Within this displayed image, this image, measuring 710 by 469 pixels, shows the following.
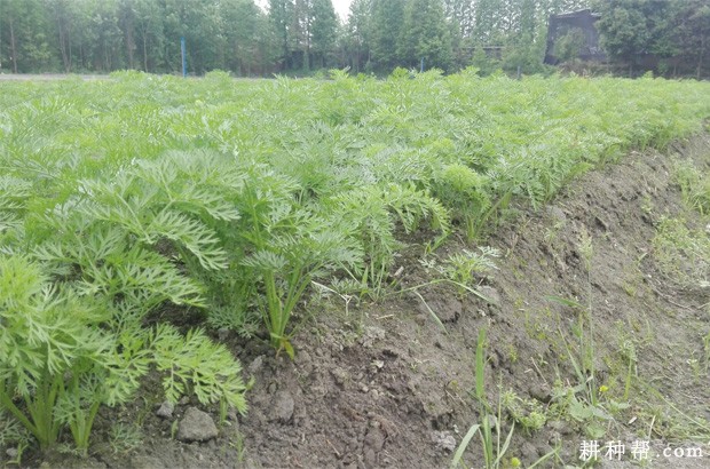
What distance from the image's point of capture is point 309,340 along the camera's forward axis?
2309 millimetres

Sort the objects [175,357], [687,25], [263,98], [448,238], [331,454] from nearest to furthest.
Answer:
1. [175,357]
2. [331,454]
3. [448,238]
4. [263,98]
5. [687,25]

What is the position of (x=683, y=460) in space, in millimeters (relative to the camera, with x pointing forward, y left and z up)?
(2525, -1403, -967)

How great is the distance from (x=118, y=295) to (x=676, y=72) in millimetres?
32466

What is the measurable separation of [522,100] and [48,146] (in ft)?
13.6

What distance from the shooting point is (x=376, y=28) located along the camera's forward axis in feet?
114

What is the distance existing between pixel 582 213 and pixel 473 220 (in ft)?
4.91

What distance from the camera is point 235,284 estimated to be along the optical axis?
209 cm

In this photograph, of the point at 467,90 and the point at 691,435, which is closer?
the point at 691,435

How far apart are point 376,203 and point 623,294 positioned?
2.44 m

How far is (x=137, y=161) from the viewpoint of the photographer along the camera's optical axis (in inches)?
65.8

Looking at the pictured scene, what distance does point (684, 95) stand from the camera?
10.3 meters

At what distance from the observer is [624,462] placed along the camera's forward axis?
8.05ft

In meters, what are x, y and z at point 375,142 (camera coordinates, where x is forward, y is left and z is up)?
(3.41, -0.12, 0.53)

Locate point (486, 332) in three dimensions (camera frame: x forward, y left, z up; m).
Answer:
(2.81, -0.62, -0.47)

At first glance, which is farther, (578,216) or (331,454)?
(578,216)

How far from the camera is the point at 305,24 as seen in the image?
35.6 m

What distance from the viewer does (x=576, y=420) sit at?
8.49 feet

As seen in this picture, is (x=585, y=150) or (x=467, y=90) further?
(x=467, y=90)

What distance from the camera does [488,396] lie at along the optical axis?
2498 mm

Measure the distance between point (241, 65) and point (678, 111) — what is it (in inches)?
1088

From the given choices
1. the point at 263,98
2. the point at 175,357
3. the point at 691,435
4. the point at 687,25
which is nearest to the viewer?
the point at 175,357

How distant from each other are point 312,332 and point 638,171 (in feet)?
16.9
